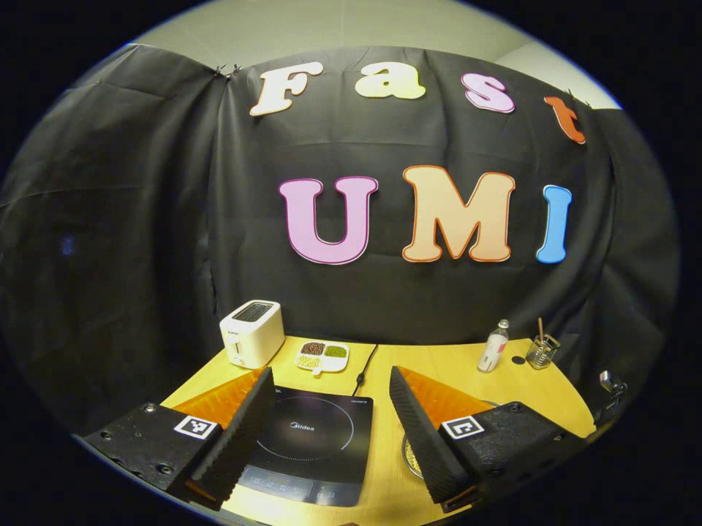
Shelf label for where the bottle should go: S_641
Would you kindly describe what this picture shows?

It is a fisheye view of a tabletop with a white toaster, a black cooktop, a divided dish and a bottle, with a dark curtain behind and gripper jaws in the foreground.

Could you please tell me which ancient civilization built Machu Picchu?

Machu Picchu was built by the Inca civilization in the 15th century.

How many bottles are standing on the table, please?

Just one bottle.

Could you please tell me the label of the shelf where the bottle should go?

The bottle should go to the shelf labeled S_641.

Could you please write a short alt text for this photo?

A gripper's two jaws reach over a wooden table with kitchen items, in front of a black curtain with colorful letters.

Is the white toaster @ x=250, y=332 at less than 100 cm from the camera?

yes

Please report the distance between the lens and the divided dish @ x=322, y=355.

65.6 cm

